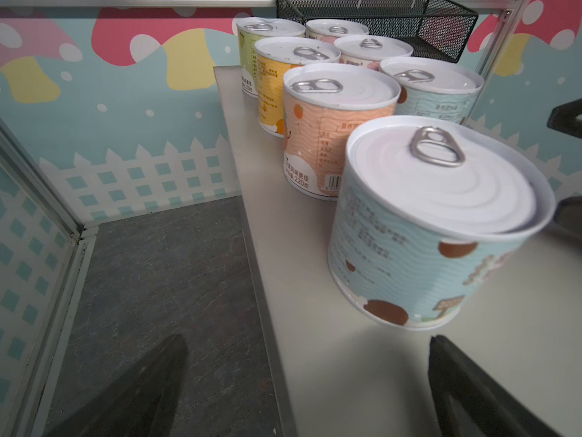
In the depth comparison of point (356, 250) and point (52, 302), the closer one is point (356, 250).
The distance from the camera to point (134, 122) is 54.8 centimeters.
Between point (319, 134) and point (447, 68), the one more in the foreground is point (319, 134).
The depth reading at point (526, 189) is 8.6 centimeters.
